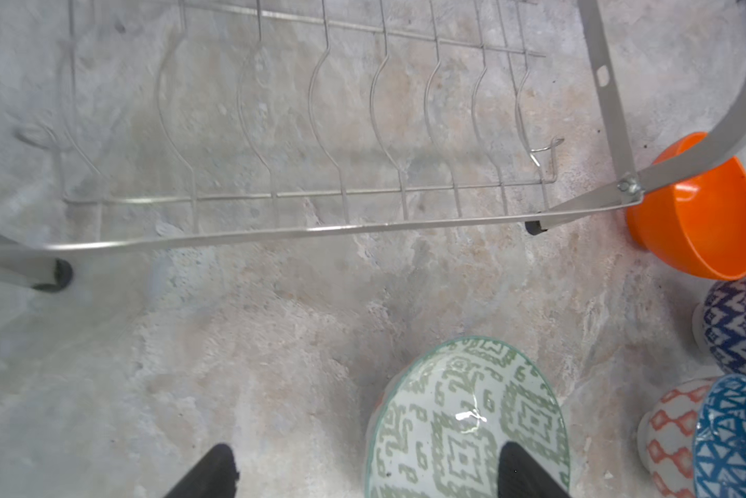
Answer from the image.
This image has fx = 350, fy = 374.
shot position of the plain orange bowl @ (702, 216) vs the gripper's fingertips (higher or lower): higher
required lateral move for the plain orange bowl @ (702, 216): right
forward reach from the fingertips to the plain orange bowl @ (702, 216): 9 in
